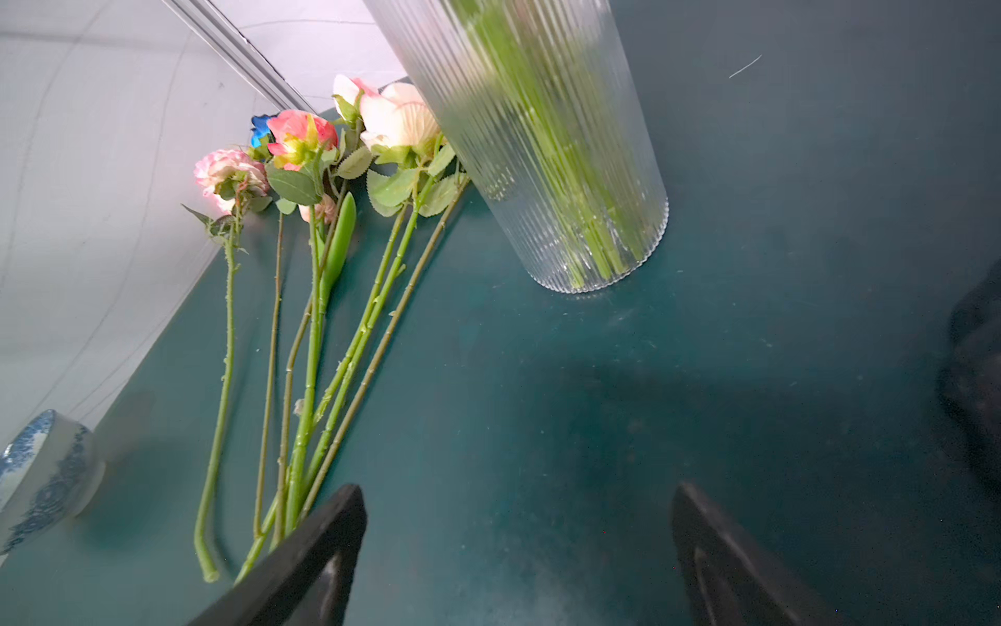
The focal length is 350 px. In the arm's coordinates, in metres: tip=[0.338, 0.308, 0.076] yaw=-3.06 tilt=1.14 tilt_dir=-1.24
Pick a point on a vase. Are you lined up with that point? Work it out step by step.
Vase: pixel (516, 68)
Going straight down, the gripper lands at: (585, 528)
Error right in the picture ≈ 0.023 m (as if seen from straight overhead; perspective puts the point's pixel left of the landing spot)
Error up in the picture ≈ 0.124 m
Picture right, in the arm's axes = (cos(yaw), sin(yaw)) = (cos(-3.06), sin(-3.06)) = (-0.997, -0.082)
Picture up, in the arm's axes = (-sin(yaw), cos(yaw)) = (0.082, -0.997)
Move = error right × picture right + error up × picture up = 0.023 × (-0.997, -0.082) + 0.124 × (0.082, -0.997) = (-0.013, -0.126) m
New position = tip + move = (0.338, 0.308) + (-0.013, -0.126) = (0.325, 0.182) m
Length of the move = √((-0.013)² + (-0.126)²) = 0.127 m
Lined up (within 0.02 m)? 0.127 ≥ 0.02, so no
